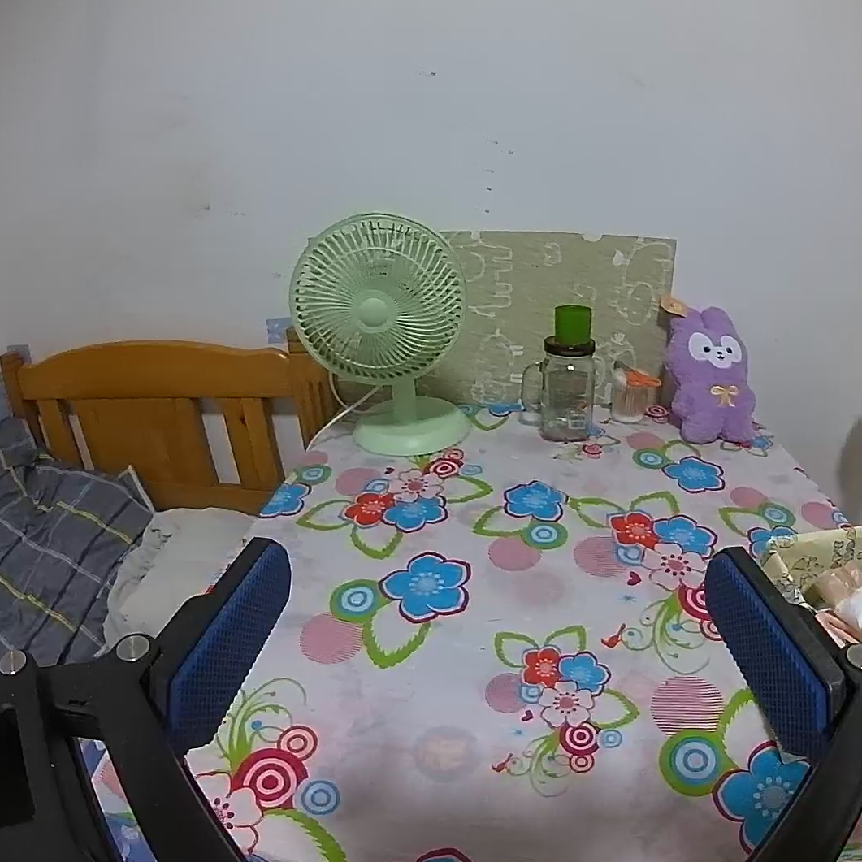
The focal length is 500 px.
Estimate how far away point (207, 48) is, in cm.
60.2
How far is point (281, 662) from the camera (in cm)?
34.1
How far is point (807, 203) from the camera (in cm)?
69.3
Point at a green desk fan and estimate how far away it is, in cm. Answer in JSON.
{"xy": [378, 292], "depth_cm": 54.8}
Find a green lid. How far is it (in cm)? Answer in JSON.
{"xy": [572, 321], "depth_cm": 66.1}
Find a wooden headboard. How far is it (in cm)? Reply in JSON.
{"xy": [134, 398], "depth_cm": 82.3}
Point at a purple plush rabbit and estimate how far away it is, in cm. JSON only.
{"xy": [712, 405], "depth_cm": 68.0}
